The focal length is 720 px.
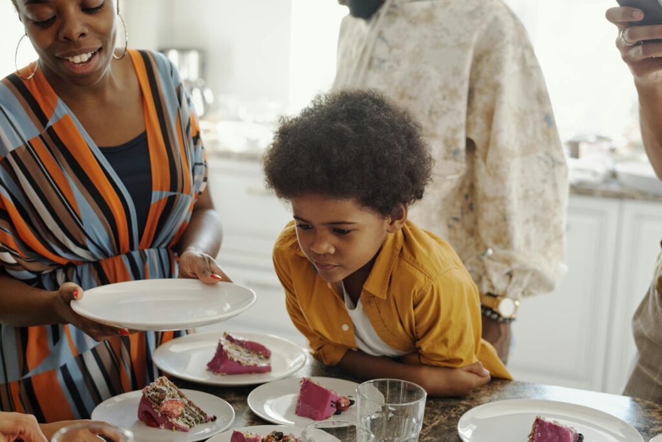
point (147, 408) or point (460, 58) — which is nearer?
point (147, 408)

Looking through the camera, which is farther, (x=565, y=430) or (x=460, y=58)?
(x=460, y=58)

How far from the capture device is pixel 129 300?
1.33 m

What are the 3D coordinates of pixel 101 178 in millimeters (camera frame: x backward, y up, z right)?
(-1482, 87, -474)

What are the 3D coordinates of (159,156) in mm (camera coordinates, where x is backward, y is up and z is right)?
(-1564, 140, -374)

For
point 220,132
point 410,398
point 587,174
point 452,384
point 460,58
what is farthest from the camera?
point 220,132

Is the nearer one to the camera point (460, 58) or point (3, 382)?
point (3, 382)

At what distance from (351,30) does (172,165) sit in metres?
0.78

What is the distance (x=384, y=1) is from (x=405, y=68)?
192 mm

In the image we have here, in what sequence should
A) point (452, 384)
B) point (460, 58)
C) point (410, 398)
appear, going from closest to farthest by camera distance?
point (410, 398)
point (452, 384)
point (460, 58)

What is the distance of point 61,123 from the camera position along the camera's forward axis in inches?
57.6

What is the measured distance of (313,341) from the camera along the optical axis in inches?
58.9

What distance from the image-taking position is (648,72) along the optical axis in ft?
4.83

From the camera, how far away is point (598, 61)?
393 centimetres

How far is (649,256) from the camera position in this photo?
3.15 metres

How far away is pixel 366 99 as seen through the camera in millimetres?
1366

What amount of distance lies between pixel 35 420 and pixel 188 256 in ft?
1.66

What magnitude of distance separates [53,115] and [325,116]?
57cm

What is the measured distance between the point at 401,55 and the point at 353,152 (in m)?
0.70

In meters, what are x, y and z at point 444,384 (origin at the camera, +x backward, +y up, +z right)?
(-1.31, -0.30, 0.21)

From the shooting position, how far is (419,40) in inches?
73.7

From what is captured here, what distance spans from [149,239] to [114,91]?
1.08ft

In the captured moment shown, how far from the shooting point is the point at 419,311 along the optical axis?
1.36m
